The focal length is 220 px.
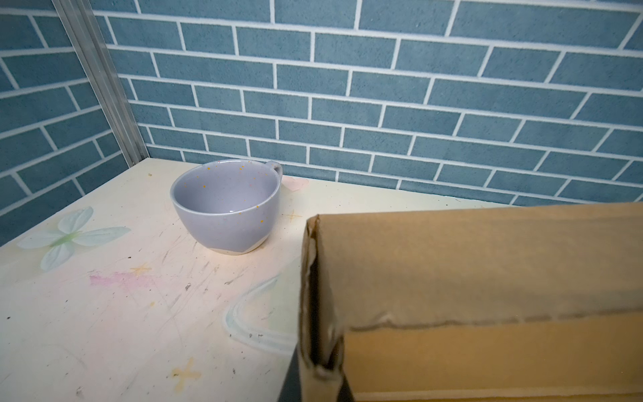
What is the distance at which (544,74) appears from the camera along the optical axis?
0.330 m

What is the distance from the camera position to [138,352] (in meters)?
0.199

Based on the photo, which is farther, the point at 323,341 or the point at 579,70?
the point at 579,70

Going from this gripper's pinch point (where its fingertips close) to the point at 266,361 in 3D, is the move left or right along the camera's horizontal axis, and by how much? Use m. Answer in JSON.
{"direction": "left", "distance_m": 0.042}

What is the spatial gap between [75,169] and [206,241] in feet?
1.195

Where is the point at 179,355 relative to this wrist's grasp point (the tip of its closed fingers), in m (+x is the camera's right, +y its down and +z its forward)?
(-0.119, 0.065, 0.103)

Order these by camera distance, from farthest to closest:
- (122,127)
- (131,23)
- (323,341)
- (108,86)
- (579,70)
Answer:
(122,127) → (108,86) → (131,23) → (579,70) → (323,341)

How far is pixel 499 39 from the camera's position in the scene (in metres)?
0.313

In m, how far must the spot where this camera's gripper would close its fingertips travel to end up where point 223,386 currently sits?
0.140

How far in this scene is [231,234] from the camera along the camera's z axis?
240 mm

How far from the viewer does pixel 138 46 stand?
387 mm

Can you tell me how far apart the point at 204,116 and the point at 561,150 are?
64.5 centimetres

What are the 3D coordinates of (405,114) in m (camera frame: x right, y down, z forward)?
(0.157, -0.162, 0.386)

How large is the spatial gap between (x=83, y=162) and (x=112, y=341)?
37.6 cm

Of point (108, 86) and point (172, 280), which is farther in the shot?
point (108, 86)

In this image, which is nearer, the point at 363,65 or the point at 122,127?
the point at 363,65

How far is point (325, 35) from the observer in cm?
34.0

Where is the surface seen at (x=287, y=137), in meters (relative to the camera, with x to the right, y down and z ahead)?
(-0.052, -0.143, 0.445)

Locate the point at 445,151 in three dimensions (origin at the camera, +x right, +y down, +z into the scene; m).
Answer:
(0.241, -0.108, 0.411)

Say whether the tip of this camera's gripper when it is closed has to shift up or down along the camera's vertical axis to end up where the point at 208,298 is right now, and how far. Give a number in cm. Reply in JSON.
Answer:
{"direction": "down", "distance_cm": 3.3}

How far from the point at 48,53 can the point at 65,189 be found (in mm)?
197

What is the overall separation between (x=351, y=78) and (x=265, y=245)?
286 millimetres

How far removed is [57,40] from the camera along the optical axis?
1.131ft

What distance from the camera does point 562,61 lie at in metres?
0.318

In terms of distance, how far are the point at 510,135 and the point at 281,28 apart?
41.0 centimetres

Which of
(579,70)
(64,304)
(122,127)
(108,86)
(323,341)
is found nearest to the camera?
(323,341)

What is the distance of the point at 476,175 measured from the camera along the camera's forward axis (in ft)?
1.406
